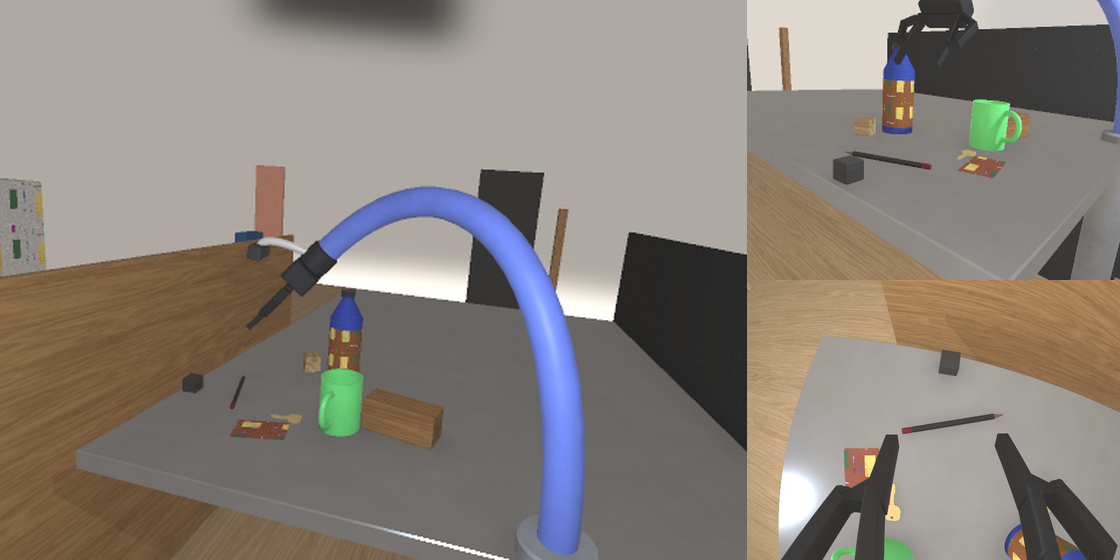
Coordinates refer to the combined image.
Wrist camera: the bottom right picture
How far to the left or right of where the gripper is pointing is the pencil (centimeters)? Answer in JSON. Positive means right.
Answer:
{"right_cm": 1.4}
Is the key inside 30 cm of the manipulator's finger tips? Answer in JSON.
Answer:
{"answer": true}
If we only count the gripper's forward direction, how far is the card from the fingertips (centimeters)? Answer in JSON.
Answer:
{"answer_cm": 9.0}
